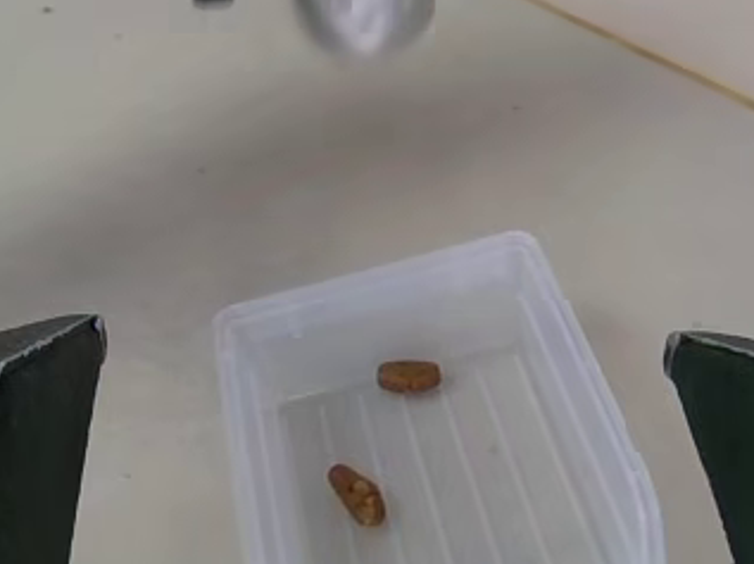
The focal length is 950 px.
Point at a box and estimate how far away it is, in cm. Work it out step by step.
Location: (519, 529)
Edge pixels: (239, 507), (615, 406)
Span in the image = sqrt((615 - 239)^2 + (507 - 406)^2) = 389 px
Actual span: about 10.5 cm
Distance = focal length * actual span / span in the image = 950 * 10.5 / 389 = 25.6 cm
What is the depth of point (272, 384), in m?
0.31
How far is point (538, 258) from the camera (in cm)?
27.7
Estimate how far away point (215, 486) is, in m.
0.29
